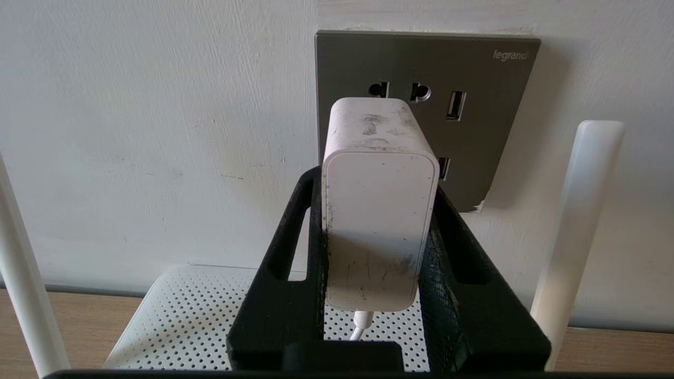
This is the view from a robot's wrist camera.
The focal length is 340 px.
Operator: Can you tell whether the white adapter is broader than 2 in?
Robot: no
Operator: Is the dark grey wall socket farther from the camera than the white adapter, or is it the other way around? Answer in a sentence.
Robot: Of the dark grey wall socket and the white adapter, the camera is farther from the dark grey wall socket.
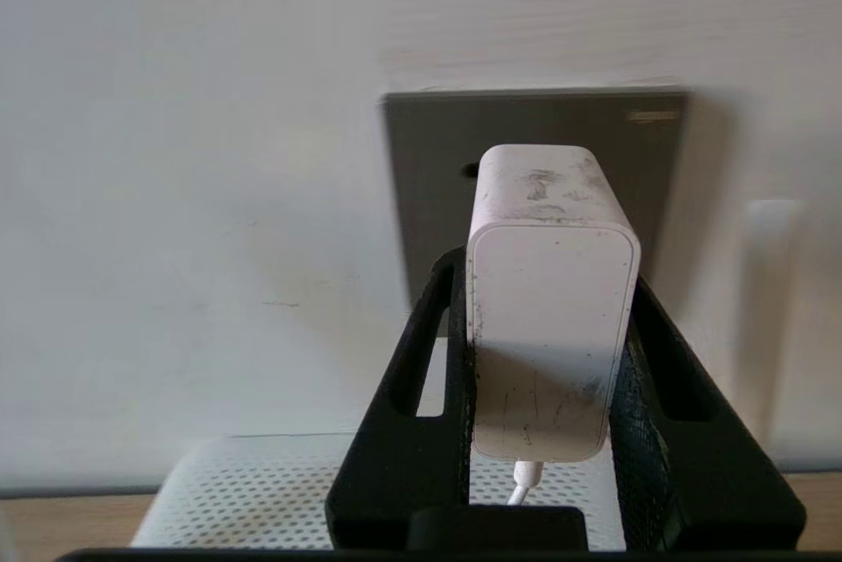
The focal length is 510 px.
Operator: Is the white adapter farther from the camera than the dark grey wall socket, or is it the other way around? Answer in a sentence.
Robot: Of the white adapter and the dark grey wall socket, the camera is farther from the dark grey wall socket.
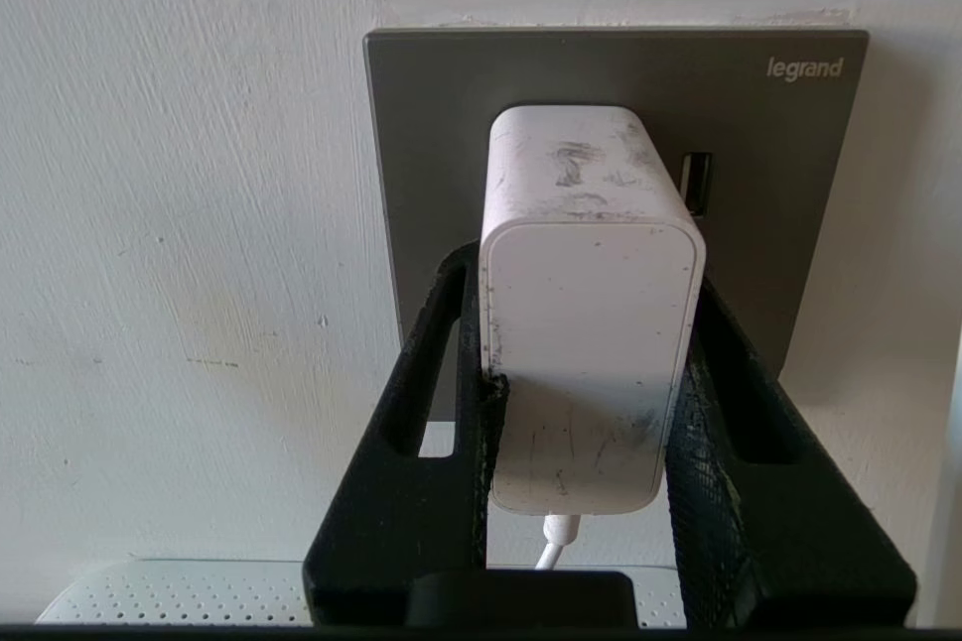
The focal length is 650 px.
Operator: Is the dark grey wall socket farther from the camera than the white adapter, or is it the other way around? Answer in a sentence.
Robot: Of the dark grey wall socket and the white adapter, the camera is farther from the dark grey wall socket.
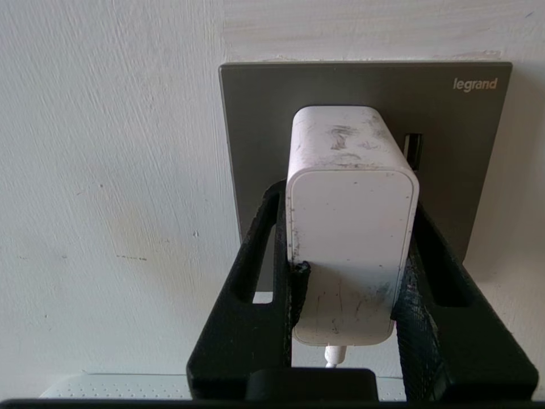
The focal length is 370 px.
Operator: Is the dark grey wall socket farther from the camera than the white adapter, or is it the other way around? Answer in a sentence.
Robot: Of the dark grey wall socket and the white adapter, the camera is farther from the dark grey wall socket.
